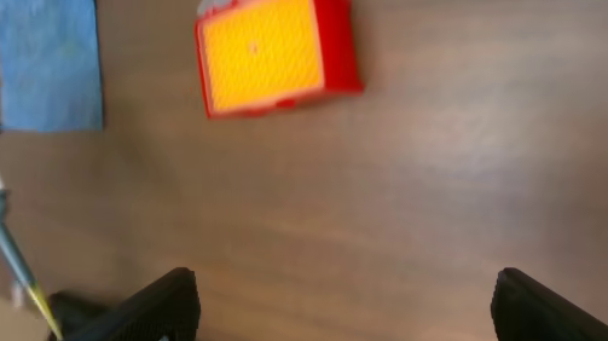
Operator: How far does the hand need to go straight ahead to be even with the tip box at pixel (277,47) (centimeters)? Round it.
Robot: 22 centimeters
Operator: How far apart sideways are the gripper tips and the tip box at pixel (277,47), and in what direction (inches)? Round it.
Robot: left: 2 inches
